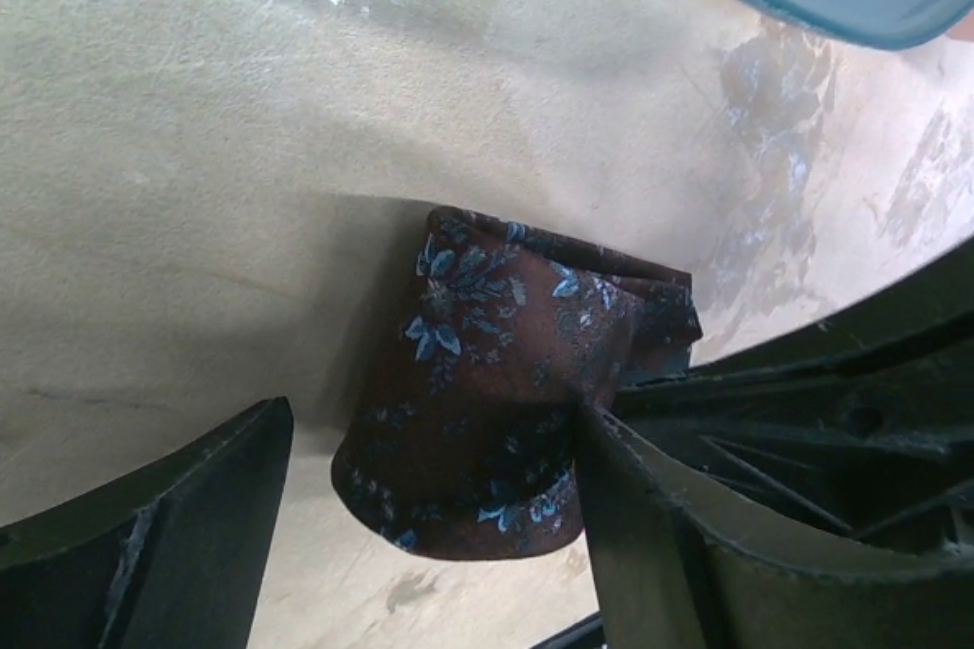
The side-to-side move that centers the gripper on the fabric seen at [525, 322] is 2.1cm right.
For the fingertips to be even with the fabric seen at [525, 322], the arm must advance 0.8cm.
